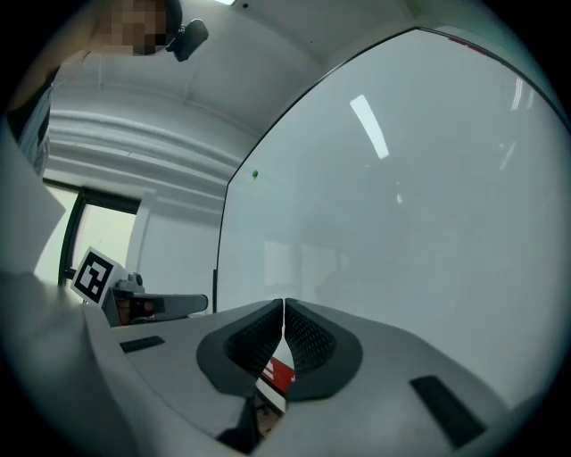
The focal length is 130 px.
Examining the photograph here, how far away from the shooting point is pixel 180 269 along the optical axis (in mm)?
1011

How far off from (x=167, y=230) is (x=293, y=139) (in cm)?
131.3

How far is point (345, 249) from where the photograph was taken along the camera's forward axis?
18.6 cm

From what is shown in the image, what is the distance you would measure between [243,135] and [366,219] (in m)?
2.288

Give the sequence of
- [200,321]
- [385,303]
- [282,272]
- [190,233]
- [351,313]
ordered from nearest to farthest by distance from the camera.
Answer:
[200,321]
[385,303]
[351,313]
[282,272]
[190,233]

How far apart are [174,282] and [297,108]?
1457 mm

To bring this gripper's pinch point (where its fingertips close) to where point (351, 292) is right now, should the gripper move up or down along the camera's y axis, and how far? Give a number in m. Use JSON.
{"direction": "down", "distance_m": 0.032}

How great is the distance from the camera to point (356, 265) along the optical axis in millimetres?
169

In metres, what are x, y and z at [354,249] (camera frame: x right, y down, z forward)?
(0.098, 0.027, 0.176)

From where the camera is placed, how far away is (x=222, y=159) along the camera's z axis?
1.007m

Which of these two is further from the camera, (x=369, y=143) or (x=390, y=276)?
(x=369, y=143)

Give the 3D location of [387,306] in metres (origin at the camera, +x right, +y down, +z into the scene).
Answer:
(0.123, 0.091, 0.125)

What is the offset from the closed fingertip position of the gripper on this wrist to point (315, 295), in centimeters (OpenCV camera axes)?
(5.8, 5.6, 10.2)

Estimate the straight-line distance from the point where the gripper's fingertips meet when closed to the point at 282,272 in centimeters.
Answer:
17.9

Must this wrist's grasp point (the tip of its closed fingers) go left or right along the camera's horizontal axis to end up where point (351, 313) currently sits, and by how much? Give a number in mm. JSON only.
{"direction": "right", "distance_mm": 99}

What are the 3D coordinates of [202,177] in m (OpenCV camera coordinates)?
(-0.812, -0.533, 1.177)

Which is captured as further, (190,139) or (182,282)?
(182,282)

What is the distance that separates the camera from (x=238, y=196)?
0.627 metres

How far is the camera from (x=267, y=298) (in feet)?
1.003

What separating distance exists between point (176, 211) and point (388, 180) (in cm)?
151.9

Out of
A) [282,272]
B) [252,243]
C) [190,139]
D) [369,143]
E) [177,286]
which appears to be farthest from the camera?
[177,286]

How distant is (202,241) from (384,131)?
1440 mm

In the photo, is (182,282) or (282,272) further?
(182,282)

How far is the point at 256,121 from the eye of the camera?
184.5 cm

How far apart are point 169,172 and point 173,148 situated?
355mm

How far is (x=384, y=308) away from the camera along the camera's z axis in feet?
0.416

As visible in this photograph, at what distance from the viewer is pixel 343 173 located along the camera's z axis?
21.0cm
